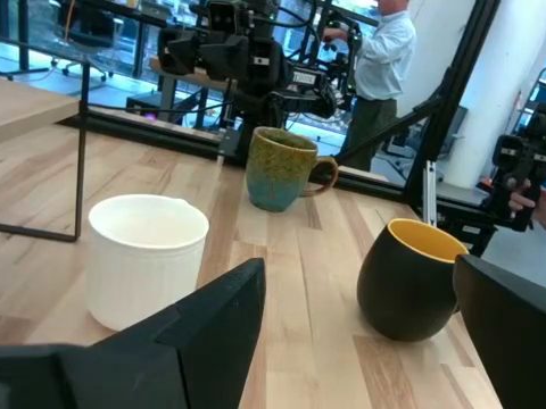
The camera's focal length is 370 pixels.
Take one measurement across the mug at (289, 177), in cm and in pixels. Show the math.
Actual span ~ 12.9 cm
Endpoints: (281, 210), (300, 136)
Span in pixels = sqrt((300 - 281)**2 + (210 - 136)**2) = 76 px
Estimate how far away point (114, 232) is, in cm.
29.3
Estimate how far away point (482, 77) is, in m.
3.782
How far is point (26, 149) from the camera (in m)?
0.538
